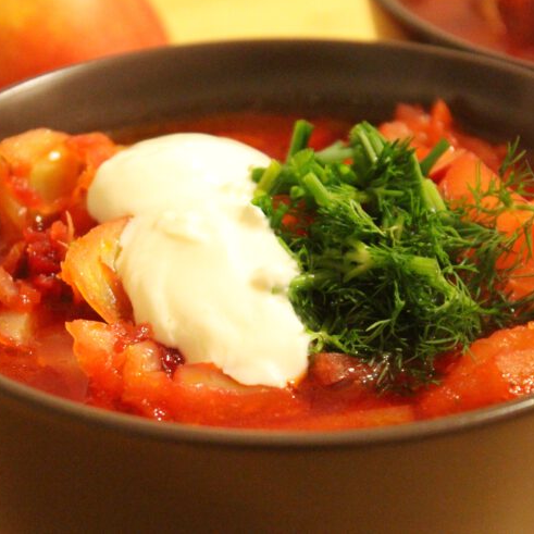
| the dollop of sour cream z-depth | 11 in |
